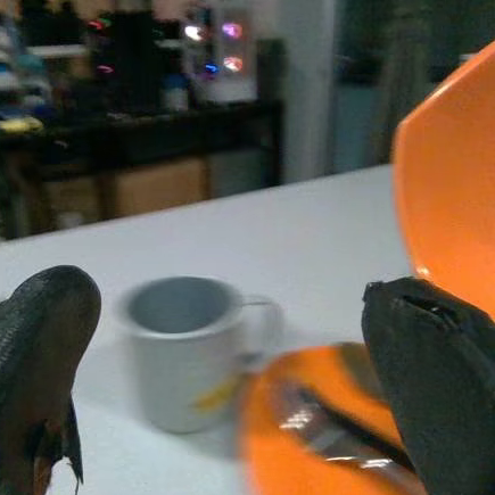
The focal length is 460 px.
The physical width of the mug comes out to 10.1 centimetres.
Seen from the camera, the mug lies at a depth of 28.2 centimetres.
